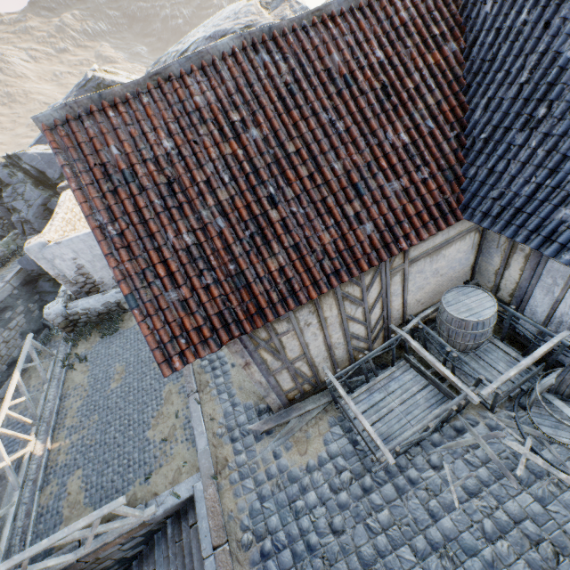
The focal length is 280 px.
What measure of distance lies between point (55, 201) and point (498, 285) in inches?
787

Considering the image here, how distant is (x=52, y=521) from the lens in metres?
6.02

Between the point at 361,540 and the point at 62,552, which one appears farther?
the point at 62,552

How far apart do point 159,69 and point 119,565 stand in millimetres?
10127

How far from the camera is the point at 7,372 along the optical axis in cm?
1430

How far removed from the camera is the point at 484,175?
4516mm

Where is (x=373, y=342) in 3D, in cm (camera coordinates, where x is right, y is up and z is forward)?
(193, -125, 619)

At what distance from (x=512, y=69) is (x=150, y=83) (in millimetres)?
5639

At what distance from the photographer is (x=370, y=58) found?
192 inches

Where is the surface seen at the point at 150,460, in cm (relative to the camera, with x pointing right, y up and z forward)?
(-302, -392, 638)

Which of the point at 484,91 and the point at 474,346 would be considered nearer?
the point at 484,91

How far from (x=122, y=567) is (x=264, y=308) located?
7.51 metres

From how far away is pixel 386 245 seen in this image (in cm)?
459

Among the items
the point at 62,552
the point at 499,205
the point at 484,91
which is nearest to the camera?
the point at 499,205

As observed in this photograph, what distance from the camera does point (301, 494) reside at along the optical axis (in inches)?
204

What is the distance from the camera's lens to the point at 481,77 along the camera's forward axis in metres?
4.75

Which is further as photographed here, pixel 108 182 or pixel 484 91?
pixel 484 91

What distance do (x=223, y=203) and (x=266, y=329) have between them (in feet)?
6.92

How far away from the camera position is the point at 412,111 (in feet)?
15.9

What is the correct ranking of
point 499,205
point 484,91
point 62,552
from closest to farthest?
point 499,205 → point 484,91 → point 62,552

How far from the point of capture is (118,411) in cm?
754

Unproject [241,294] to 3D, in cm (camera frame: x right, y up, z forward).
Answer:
(-65, -14, 430)

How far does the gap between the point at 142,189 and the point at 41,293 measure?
16580 millimetres
